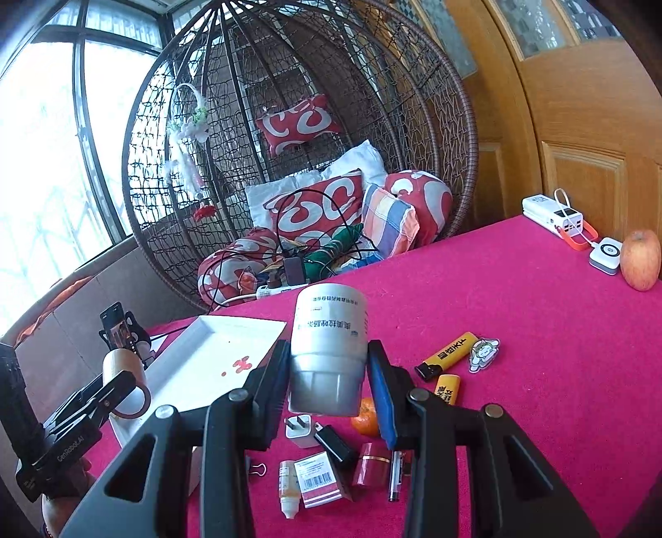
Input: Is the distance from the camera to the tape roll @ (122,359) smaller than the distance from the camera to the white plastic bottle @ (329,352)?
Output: No.
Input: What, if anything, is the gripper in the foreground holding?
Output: The gripper is holding a white plastic bottle upside down between its jaws.
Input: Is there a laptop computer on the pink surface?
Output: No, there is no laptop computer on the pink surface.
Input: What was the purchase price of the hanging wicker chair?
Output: The photo cannot show that.
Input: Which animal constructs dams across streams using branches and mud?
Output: The beaver.
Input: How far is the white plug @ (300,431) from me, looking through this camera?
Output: Approximately 21.6 centimeters.
